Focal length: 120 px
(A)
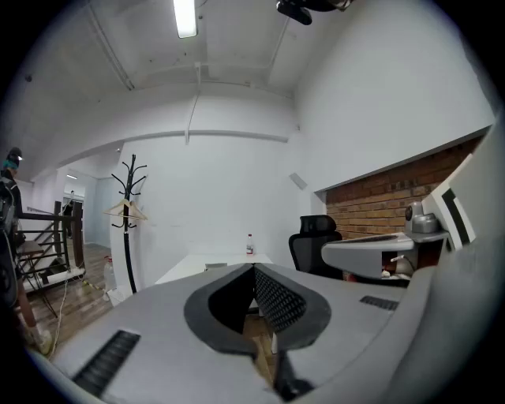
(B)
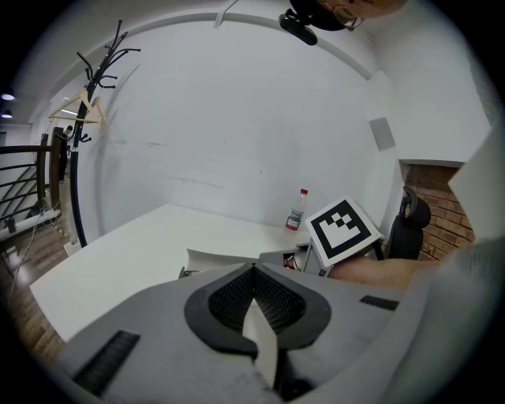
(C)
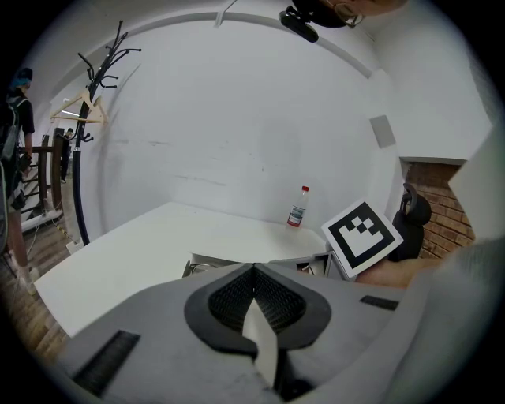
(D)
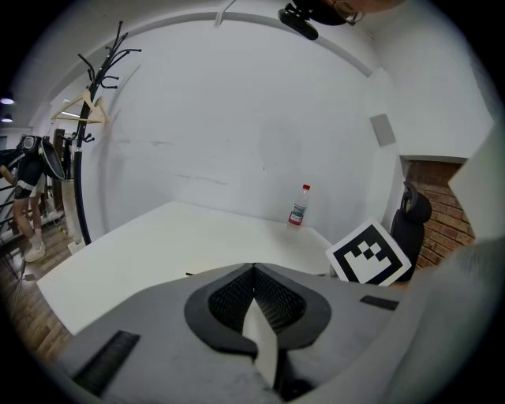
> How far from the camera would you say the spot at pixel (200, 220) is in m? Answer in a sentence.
The spot at pixel (200, 220) sits about 0.46 meters away.
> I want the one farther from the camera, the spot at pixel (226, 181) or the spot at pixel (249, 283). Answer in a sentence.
The spot at pixel (226, 181) is deeper.
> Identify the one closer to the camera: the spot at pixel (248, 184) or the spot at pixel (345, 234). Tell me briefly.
Closer: the spot at pixel (248, 184)
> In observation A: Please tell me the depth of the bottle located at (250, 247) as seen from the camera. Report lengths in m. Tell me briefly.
1.13 meters or so.
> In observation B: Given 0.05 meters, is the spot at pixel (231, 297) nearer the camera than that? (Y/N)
N
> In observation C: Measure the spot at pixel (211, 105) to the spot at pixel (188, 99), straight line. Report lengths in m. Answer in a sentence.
The distance is about 0.14 meters.
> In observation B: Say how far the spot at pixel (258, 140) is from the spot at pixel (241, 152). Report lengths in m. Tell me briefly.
Close to 0.11 meters.
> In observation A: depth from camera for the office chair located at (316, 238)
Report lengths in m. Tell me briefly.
0.93 meters, roughly.
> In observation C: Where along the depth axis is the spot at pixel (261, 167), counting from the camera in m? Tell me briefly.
0.59 meters from the camera.
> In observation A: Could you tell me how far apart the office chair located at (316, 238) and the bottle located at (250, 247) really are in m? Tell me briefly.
Roughly 0.62 meters in a straight line.
